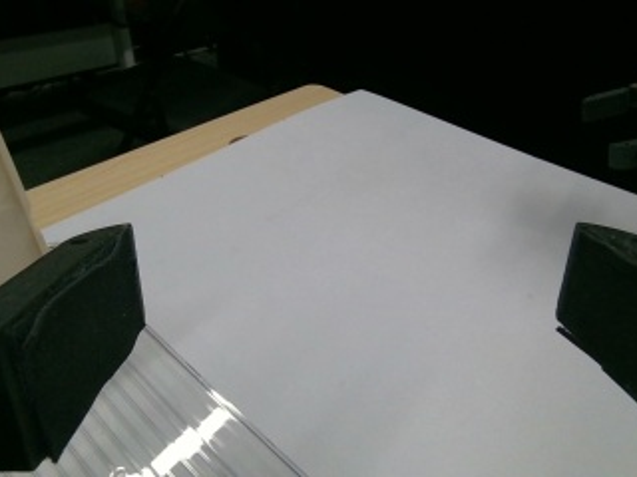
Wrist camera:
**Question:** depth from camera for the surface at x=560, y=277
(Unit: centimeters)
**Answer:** 41.7 cm

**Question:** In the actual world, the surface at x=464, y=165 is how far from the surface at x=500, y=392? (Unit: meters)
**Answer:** 0.334 m

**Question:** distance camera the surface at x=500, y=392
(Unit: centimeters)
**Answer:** 31.4 cm

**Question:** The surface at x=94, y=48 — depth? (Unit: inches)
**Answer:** 63.4 in

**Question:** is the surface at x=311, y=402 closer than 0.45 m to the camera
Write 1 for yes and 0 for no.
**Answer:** 1

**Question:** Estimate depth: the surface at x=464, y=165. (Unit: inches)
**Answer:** 22.3 in

